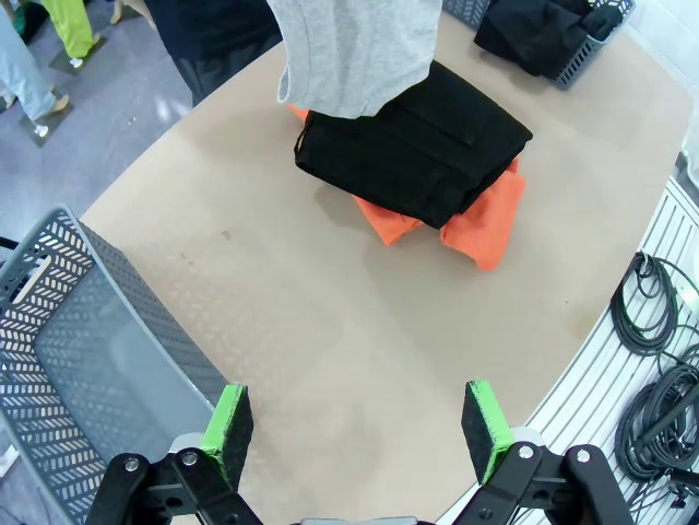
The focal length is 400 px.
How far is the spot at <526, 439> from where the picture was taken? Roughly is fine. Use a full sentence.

In camera coordinates, the spot at <526, 439> has a depth of 10cm.

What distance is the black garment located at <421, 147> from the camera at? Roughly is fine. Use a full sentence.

The z-distance from the camera to the black garment located at <421, 147> is 39cm.

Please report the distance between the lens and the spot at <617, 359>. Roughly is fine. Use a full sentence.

The spot at <617, 359> sits 55cm from the camera.

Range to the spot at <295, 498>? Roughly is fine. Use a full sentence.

The spot at <295, 498> has a depth from the camera of 38cm.

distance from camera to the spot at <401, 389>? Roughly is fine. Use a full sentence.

The spot at <401, 389> is at a depth of 41cm.

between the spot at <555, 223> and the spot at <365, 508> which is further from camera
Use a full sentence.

In terms of distance to the camera, between the spot at <555, 223> and the spot at <365, 508> the larger belongs to the spot at <555, 223>.

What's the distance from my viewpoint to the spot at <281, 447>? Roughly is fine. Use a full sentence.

The photo places the spot at <281, 447> at a depth of 40cm.

